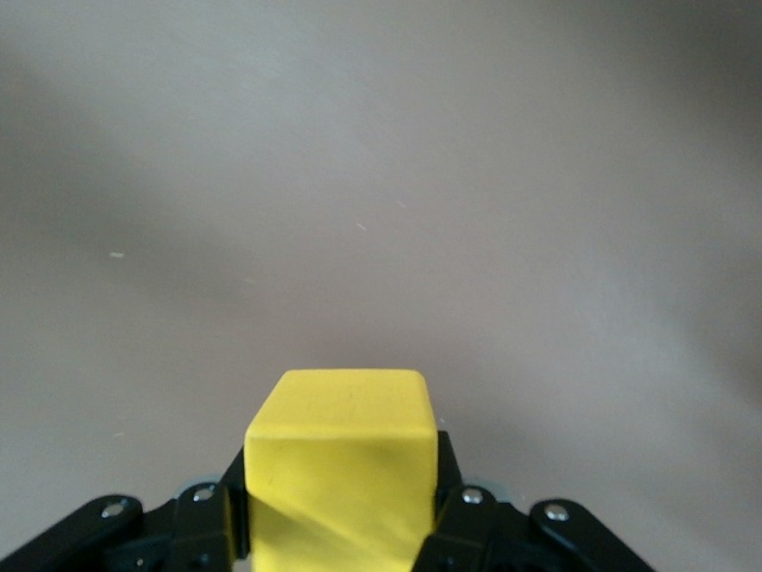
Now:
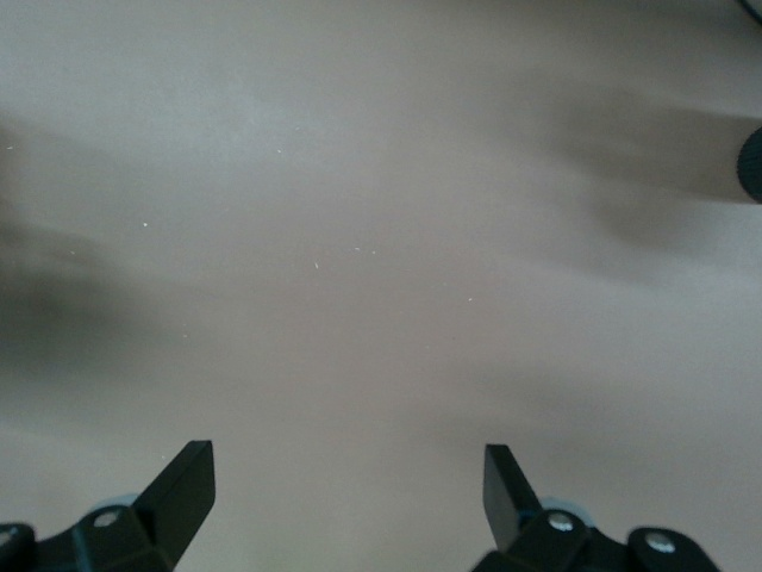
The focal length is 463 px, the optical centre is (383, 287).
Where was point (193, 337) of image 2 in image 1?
[128, 442]
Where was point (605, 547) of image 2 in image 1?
on the gripper
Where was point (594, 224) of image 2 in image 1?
out of view
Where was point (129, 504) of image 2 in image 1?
on the gripper
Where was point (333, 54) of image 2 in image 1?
[502, 115]
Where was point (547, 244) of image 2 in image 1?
[687, 495]
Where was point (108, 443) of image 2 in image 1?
out of view
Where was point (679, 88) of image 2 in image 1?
out of view
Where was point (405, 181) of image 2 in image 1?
[530, 339]
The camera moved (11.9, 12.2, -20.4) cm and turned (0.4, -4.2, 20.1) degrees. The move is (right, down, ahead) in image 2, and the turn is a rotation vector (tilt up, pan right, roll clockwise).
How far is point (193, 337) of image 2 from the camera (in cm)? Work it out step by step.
Same point in image 1: (128, 442)
Lens distortion: small
With the camera's turn undone = (128, 442) rotated by (-0.4, 4.2, -20.1) degrees = (236, 511)
Shift in y = 511 − 337 = 174 px
Pixels from centre = 511 − 287 = 224 px
Depth = (focal length × move down − pixels from centre × move ahead) ÷ shift = (463 × 12.2 − 224 × (-20.4)) ÷ 174 = (5648.6 − (-4569.6)) ÷ 174 = 10218.2 ÷ 174 = 58.7 cm
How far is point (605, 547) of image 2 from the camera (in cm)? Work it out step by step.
Same point in image 1: it moves with the camera, so can't triangulate
Depth ≈ 10.3 cm
